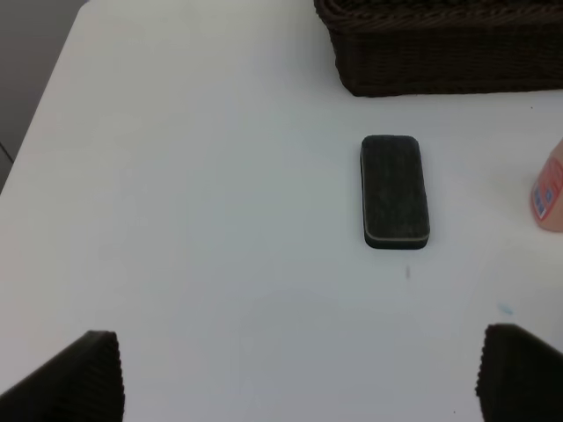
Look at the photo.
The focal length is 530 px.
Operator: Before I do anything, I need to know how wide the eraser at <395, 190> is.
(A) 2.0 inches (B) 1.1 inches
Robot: A
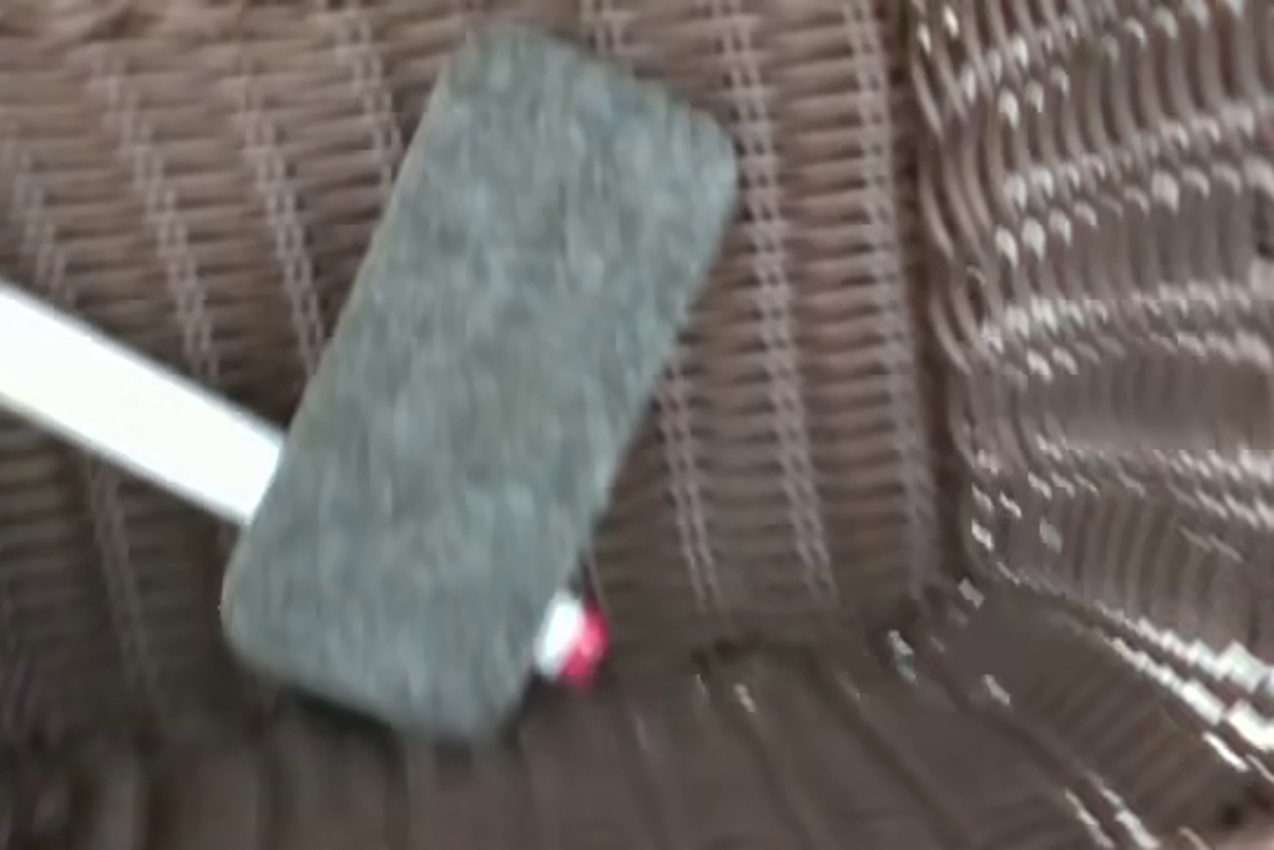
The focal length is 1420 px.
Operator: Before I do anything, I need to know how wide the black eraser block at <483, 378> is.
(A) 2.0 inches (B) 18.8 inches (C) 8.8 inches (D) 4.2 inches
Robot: A
